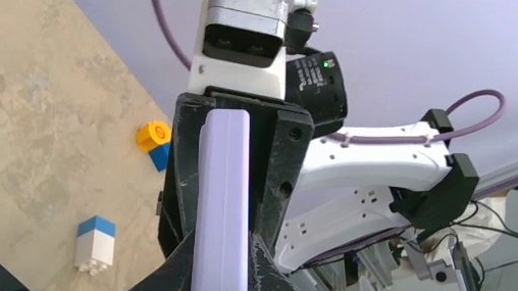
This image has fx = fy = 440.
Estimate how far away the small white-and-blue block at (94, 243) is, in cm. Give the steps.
Actual size ~ 6.7 cm
Edges: (92, 274), (97, 217)
Size in the image = sqrt((97 - 92)**2 + (274 - 217)**2) = 57 px
Distance from the camera = focal length * actual size / size in the image = 440 * 6.7 / 57 = 51.7 cm
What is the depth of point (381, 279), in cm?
162.3
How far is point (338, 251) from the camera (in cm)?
62.1
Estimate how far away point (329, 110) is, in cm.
33.9
